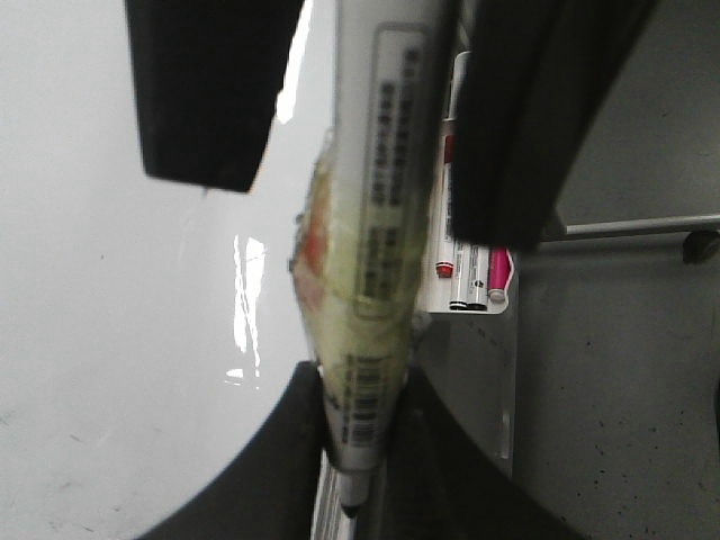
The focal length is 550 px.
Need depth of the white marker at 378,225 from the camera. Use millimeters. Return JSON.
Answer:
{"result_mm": 74}
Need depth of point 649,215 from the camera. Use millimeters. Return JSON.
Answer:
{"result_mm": 1111}
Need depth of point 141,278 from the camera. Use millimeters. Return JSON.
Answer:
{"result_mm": 286}
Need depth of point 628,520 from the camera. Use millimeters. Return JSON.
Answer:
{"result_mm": 913}
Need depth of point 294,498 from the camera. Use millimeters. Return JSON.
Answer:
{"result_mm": 68}
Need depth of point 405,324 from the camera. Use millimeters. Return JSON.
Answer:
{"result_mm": 87}
